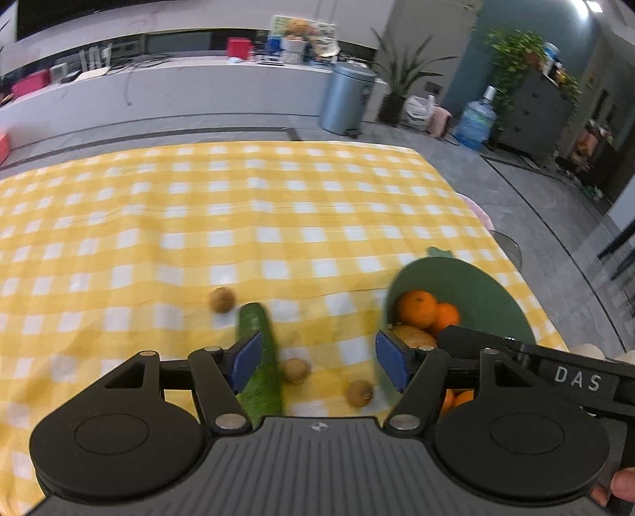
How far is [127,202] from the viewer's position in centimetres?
35.3

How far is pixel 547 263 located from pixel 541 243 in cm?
19.3

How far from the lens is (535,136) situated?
2.276 meters

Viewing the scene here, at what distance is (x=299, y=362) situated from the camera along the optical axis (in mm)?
257

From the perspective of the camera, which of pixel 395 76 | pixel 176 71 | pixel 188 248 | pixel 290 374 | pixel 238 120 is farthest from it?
pixel 395 76

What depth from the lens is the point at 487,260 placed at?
0.458 meters

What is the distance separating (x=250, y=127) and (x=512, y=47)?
2.268m

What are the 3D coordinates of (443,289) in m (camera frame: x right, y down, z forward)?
(0.145, 0.028, 0.327)

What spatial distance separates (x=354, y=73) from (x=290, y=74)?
36.3cm

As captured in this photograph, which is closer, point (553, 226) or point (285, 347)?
point (285, 347)

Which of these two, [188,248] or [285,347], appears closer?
[285,347]

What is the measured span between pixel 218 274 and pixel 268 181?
0.198 meters

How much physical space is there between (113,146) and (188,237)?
1.251m

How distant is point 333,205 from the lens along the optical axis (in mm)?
449

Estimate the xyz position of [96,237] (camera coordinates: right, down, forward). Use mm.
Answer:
(-291, -36, 307)

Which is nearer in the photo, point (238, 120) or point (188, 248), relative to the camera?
point (188, 248)

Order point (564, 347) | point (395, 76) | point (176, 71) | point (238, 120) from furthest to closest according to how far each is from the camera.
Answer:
1. point (395, 76)
2. point (238, 120)
3. point (176, 71)
4. point (564, 347)

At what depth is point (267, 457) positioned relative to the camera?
0.160 feet

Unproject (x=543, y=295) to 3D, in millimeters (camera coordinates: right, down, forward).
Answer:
(1088, 146, 1139)

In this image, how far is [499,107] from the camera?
1973 mm

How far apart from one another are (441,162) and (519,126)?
136.3 cm

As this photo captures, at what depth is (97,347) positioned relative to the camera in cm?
22.6

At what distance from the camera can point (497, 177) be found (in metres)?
1.880
